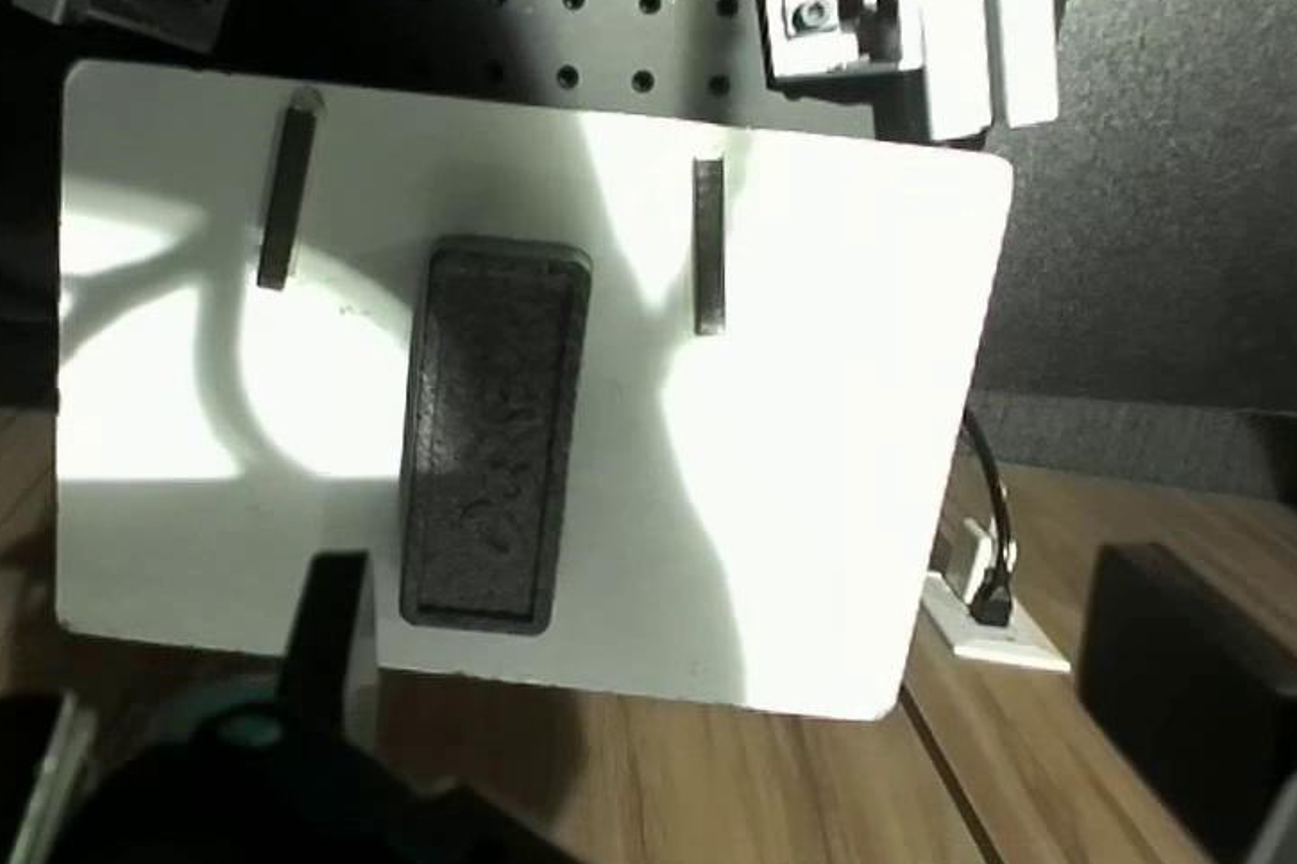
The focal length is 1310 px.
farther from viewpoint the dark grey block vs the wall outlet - the wall outlet
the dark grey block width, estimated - 55 millimeters
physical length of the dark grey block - 133 millimeters
